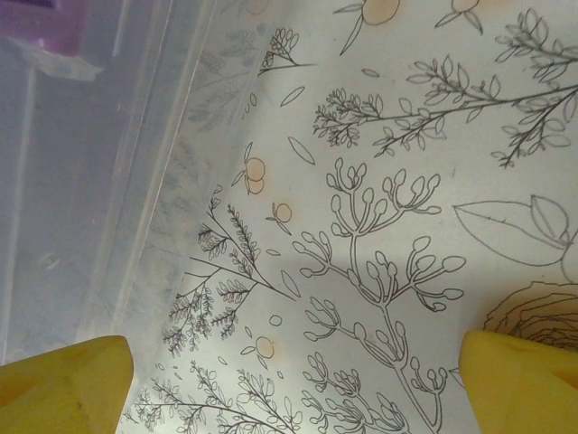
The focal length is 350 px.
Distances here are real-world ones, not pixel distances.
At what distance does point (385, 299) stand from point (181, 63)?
0.123 metres

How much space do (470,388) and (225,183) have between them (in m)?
0.106

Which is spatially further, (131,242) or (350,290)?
(131,242)

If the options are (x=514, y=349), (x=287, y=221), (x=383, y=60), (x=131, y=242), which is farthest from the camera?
(x=131, y=242)

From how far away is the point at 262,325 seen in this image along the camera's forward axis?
13.8 centimetres

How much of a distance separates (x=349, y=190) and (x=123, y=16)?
0.130 metres

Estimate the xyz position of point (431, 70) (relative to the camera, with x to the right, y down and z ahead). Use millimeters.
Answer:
(37, -39, 93)

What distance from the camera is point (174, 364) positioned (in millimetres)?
176

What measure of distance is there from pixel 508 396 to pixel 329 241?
0.203 ft

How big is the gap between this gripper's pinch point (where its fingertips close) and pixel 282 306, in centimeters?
3.7

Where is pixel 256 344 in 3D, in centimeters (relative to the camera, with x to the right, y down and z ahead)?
(-1.4, 5.1, 14.1)

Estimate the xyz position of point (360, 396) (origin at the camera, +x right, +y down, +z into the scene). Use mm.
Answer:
(23, 59, 115)

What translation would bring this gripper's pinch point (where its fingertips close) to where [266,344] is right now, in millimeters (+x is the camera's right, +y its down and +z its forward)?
(-11, 14, 44)

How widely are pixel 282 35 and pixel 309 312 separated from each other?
0.096m

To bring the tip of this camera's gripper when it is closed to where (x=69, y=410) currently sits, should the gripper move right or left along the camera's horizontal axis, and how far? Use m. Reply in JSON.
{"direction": "left", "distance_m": 0.045}

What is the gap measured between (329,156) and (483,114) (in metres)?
0.045

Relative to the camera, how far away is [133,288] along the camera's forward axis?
0.189 metres

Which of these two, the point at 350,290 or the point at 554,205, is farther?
the point at 350,290

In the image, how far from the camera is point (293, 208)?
12.4cm

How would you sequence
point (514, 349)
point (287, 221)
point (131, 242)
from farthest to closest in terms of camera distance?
point (131, 242) → point (287, 221) → point (514, 349)

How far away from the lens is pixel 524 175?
8.3 centimetres

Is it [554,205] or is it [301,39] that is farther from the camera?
[301,39]

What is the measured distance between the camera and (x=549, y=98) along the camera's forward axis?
7.9 cm

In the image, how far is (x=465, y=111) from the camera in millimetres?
89

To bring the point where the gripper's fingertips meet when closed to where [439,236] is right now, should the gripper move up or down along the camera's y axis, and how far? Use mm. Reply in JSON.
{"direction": "up", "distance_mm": 30}

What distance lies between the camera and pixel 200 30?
14.0cm

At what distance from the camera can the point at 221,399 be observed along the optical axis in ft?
0.515
